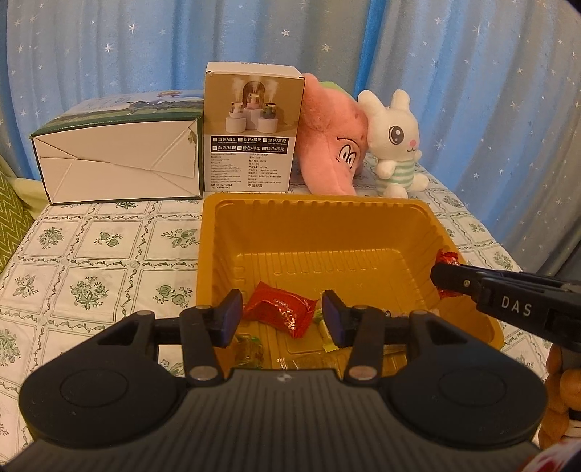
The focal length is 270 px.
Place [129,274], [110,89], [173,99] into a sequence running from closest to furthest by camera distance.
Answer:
[129,274], [173,99], [110,89]

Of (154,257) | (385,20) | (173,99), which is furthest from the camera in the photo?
(385,20)

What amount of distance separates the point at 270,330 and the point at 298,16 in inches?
24.02

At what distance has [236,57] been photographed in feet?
1.780

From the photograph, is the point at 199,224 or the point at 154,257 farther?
the point at 199,224

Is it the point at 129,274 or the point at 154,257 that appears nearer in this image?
the point at 129,274

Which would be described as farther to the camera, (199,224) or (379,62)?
(379,62)

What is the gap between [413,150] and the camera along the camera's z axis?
404mm

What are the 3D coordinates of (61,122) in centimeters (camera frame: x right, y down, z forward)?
(-33.6, -16.2, 28.3)

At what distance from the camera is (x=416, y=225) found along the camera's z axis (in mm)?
317

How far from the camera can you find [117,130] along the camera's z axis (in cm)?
29.3

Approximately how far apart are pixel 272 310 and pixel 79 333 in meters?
0.198

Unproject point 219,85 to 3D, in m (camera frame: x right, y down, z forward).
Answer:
(-0.083, -0.186, 0.307)

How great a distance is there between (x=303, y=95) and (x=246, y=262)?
0.243 m

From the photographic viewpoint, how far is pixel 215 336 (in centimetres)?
9.3

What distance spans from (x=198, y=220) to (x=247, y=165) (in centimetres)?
11.0

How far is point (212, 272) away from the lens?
20.5 cm

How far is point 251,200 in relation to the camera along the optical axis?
10.85 inches

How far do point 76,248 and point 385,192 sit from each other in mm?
467

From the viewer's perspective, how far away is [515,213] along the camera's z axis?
2.588 ft

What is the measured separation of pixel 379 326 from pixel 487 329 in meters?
0.212

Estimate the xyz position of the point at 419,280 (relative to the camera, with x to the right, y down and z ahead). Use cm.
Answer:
(16.7, 6.2, 29.9)

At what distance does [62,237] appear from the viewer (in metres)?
0.281
